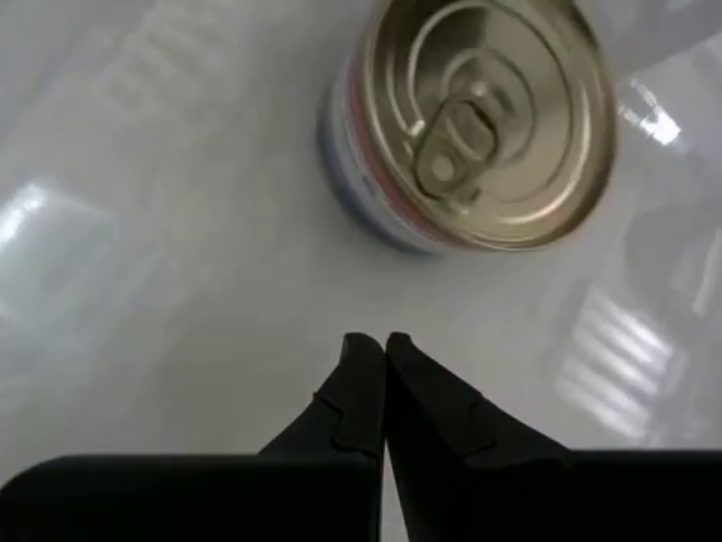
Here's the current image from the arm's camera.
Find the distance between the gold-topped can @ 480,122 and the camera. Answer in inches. About 5.3 inches
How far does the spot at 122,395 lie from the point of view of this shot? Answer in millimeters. About 128 millimeters
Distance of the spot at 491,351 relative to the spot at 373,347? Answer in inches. About 3.7 inches
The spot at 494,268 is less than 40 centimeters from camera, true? Yes
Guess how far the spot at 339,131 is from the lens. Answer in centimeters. About 13.3 centimeters
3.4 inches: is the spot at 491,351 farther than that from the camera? Yes
